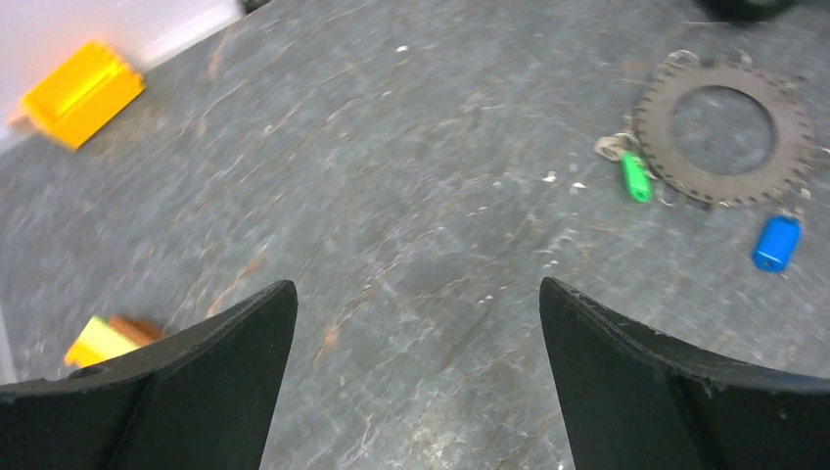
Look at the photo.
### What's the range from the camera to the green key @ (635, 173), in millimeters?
350

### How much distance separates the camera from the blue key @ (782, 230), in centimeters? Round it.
32

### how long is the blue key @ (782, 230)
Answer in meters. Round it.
0.05

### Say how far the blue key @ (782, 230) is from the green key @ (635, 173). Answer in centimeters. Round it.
11

